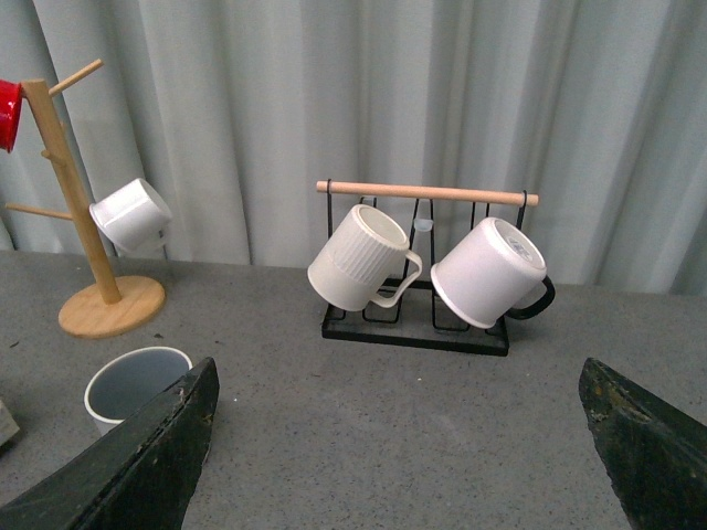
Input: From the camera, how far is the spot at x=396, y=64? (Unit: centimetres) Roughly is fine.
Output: about 54 centimetres
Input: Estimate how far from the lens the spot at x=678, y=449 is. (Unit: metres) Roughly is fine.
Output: about 0.07 metres
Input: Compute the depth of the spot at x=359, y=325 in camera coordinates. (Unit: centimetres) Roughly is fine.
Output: about 56 centimetres
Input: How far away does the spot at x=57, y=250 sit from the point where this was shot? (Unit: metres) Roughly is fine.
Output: about 0.74 metres
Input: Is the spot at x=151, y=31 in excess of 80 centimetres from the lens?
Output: no
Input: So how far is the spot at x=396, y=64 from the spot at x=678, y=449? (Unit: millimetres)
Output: about 546 millimetres
